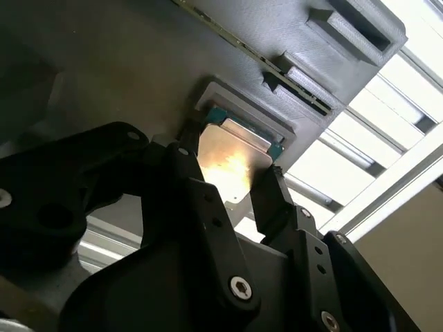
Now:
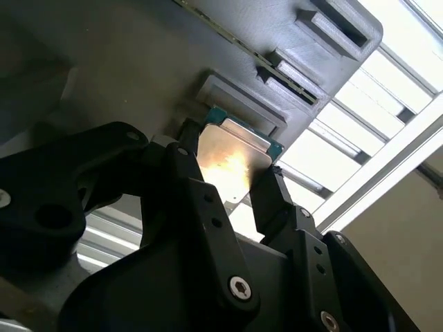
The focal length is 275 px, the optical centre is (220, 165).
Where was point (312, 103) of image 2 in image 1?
[326, 114]
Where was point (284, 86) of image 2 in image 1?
[294, 94]
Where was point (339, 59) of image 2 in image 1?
[355, 63]
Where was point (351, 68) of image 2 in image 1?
[369, 74]
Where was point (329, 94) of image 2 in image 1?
[344, 103]
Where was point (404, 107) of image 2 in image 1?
[424, 115]
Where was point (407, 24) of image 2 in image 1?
[432, 24]
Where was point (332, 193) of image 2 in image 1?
[342, 206]
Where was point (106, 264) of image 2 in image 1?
hidden
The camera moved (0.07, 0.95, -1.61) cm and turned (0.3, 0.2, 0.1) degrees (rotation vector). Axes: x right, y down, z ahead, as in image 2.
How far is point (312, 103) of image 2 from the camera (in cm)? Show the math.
In image 1: (326, 114)
Lens distortion: small
Corrected for the turn = (326, 114) rotated by (-0.3, -0.2, -0.1) degrees = (325, 115)
Parallax in x = 325 − 312 = 13 px
Pixels from centre = 325 − 220 = 105 px
Depth = (focal length × move right − pixels from centre × move ahead) / parallax = (275 × 0.07 − 105 × (-1.61)) / 13 = (19.25 − (-169.05)) / 13 = 188.3 / 13 = 14.5 cm
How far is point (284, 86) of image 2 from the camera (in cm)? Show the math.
In image 1: (294, 94)
Lens distortion: small
Corrected for the turn = (294, 94) rotated by (-0.3, -0.2, -0.1) degrees = (293, 95)
Parallax in x = 293 − 284 = 9 px, too small to triangulate
Depth by eye ≈ 14.9 cm
